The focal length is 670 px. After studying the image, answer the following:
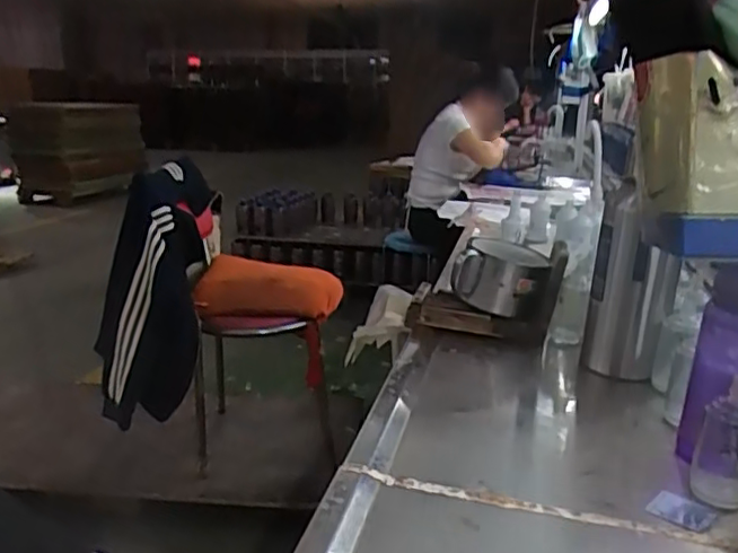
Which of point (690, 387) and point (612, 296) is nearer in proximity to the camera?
point (690, 387)

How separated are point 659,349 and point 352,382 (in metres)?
1.767

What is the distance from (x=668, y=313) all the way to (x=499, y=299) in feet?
0.801

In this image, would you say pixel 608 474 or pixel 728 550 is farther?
pixel 608 474

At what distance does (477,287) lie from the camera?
41.33 inches

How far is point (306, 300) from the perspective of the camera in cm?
166.4

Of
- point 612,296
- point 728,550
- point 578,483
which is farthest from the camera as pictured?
point 612,296

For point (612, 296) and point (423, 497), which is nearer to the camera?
point (423, 497)

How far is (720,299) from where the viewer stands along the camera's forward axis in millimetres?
695

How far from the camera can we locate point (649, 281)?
83.9cm

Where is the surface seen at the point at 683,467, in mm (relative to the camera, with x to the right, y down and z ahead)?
(323, 197, 693)

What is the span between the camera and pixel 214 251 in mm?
1979

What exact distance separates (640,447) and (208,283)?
1.278 m

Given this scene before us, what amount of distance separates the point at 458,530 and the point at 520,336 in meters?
0.437

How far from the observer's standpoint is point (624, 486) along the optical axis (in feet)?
2.171

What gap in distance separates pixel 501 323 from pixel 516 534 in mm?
441

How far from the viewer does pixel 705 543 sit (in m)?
0.585

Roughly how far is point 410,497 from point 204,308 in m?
1.097

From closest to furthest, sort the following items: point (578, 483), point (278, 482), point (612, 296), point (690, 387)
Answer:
point (578, 483)
point (690, 387)
point (612, 296)
point (278, 482)

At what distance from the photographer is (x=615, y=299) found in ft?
2.916

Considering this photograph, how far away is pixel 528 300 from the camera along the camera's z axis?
1032mm

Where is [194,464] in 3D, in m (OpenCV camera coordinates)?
(-0.449, 0.484, 1.734)

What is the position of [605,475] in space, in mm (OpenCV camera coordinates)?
(238, 201, 678)
